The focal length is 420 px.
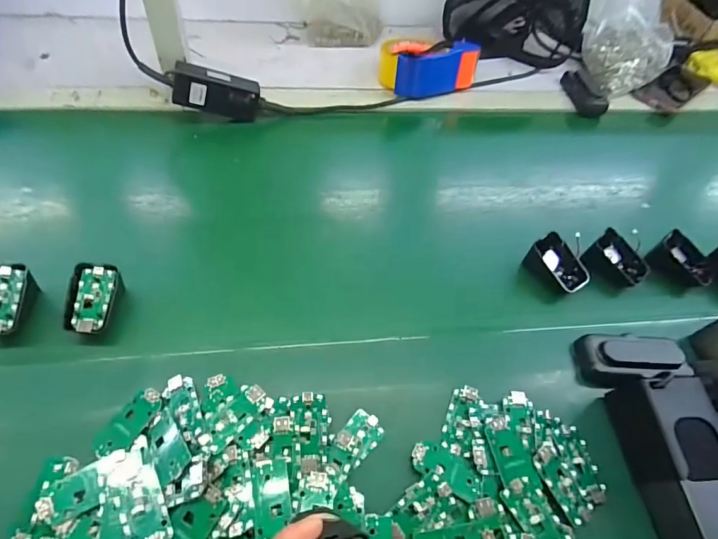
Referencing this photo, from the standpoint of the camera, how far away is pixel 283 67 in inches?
28.37

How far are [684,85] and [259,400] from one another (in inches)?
40.76

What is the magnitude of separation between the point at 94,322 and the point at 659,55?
957 mm

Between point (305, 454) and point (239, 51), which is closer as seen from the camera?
point (305, 454)

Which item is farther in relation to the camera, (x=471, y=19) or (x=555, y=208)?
(x=471, y=19)

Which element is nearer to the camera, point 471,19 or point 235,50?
point 235,50

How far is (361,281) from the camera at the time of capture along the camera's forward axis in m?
0.74

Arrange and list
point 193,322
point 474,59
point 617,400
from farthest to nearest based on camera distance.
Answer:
1. point 193,322
2. point 474,59
3. point 617,400

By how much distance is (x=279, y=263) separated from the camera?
792 mm

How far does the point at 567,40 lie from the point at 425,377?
0.69m

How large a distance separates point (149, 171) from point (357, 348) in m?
0.47

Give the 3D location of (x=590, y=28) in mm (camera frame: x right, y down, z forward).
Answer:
(417, -436, 798)

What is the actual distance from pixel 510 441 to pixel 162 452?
29.7cm

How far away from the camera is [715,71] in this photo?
0.85 m

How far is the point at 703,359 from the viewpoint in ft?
1.52

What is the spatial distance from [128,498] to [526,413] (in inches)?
13.61

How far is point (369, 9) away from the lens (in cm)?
75.9

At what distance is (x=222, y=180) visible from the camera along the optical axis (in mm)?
744

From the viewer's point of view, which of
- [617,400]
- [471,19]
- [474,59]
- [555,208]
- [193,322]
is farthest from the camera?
[471,19]

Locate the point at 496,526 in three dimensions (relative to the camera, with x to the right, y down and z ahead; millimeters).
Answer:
(109, 207, 340)

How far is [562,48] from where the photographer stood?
845 mm

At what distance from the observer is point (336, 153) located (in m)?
0.74

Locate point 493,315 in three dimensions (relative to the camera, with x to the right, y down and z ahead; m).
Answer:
(0.186, 0.065, 0.597)
